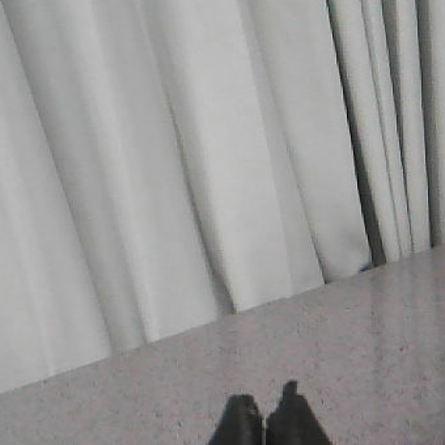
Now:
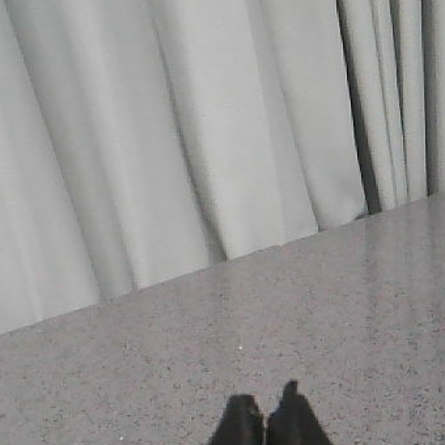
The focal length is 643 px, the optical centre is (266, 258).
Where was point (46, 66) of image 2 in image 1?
[63, 131]
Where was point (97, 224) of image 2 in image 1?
[109, 279]
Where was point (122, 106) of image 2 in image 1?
[135, 168]
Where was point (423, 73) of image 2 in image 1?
[423, 131]
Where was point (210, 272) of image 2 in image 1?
[219, 325]
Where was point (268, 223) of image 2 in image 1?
[275, 276]
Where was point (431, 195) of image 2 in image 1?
[434, 247]
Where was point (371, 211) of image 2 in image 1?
[375, 263]
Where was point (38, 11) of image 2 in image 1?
[57, 80]
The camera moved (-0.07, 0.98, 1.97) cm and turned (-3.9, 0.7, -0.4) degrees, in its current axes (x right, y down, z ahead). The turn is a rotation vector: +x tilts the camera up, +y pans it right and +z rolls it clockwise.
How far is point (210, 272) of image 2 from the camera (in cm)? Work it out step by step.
Match in image 1: (219, 325)
Lens distortion: small
With the camera's turn undone = (219, 325) rotated by (3.9, -0.7, 0.4) degrees = (211, 281)
Disparity in y = 281 - 272 = 9 px, too small to triangulate
Depth by eye ≈ 73.2 cm
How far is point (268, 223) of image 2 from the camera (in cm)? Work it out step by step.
Match in image 1: (275, 276)
Lens distortion: small
With the camera's turn undone = (275, 276) rotated by (3.9, -0.7, 0.4) degrees = (267, 232)
Disparity in y = 232 - 223 = 9 px, too small to triangulate
Depth by eye ≈ 77.5 cm
